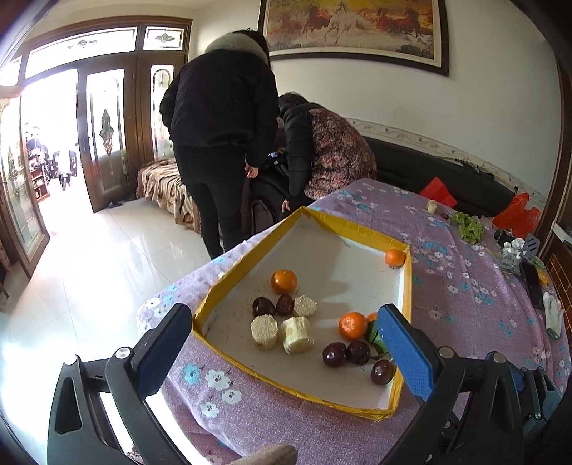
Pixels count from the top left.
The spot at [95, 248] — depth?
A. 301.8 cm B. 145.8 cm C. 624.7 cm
B
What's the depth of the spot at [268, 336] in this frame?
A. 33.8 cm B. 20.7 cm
B
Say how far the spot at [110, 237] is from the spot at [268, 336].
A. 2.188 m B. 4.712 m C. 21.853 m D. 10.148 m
A
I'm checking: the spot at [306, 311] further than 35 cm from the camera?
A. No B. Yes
A
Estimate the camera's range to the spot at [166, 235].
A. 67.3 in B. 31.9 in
A
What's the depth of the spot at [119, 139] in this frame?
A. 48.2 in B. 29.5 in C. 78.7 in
C
